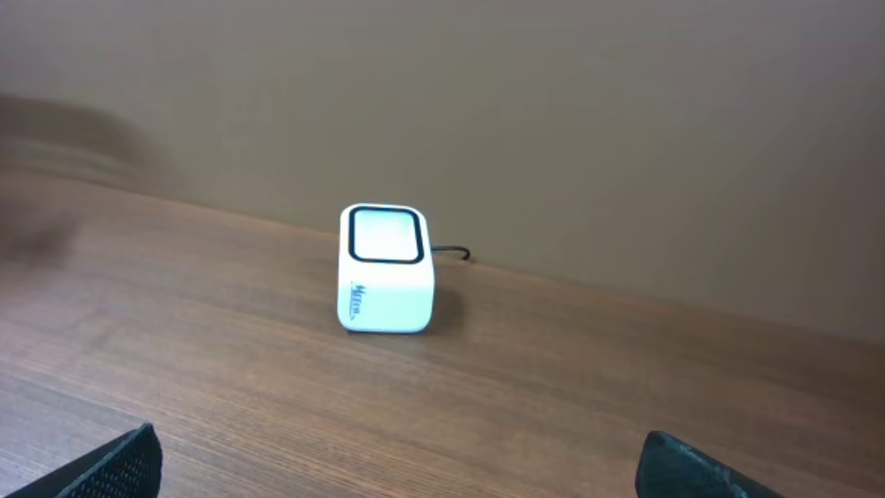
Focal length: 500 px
remaining TCP advance to the white barcode scanner? -> about 13.1 in
Quick one: lateral offset from the jaws to the white barcode scanner? -> left by 0.6 in
